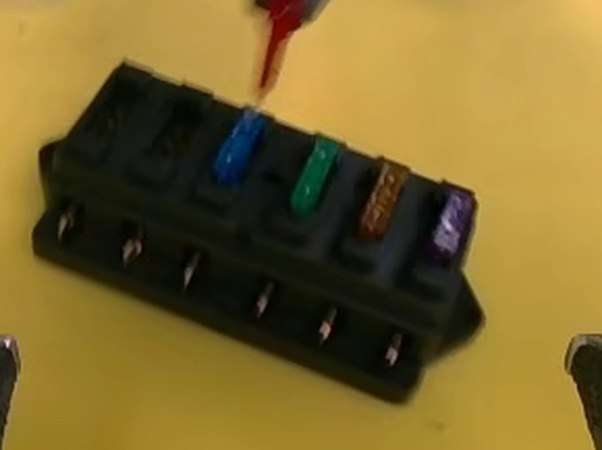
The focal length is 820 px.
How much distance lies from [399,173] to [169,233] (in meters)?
0.051

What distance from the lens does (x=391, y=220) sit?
17.8 cm

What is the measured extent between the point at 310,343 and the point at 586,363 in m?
0.086

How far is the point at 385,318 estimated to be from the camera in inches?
6.81

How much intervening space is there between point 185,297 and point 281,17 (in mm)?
79

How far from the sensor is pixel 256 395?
0.182 meters

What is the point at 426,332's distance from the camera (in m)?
0.173

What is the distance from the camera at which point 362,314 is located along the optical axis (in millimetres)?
175

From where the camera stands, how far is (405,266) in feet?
0.569

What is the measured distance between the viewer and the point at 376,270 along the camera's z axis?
171mm

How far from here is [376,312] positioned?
0.173m

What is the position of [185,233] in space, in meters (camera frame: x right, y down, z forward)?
(-0.025, 0.002, 0.175)

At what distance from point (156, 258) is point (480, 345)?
8.0 centimetres

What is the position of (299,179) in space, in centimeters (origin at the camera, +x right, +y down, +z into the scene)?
(-0.1, -1.0, 17.8)

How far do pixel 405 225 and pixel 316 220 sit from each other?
0.78 inches

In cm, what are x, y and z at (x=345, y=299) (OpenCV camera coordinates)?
(0.9, 1.6, 17.3)

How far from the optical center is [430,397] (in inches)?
7.44

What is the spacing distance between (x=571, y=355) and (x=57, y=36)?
182 millimetres
